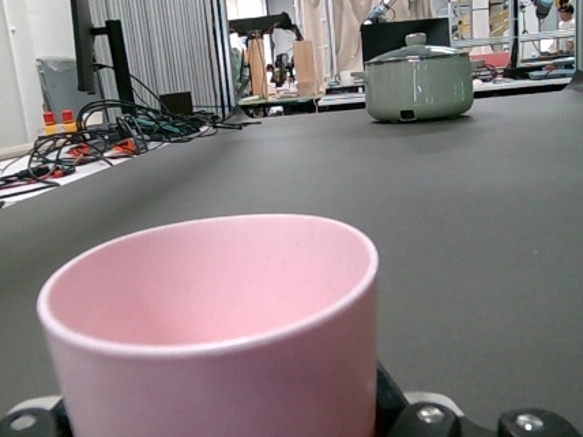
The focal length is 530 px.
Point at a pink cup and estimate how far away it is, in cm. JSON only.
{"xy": [173, 384], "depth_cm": 8.7}
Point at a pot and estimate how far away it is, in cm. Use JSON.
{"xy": [416, 82], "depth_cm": 113.8}
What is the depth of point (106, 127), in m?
1.373
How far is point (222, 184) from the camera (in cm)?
66.3
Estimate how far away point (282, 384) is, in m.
0.090
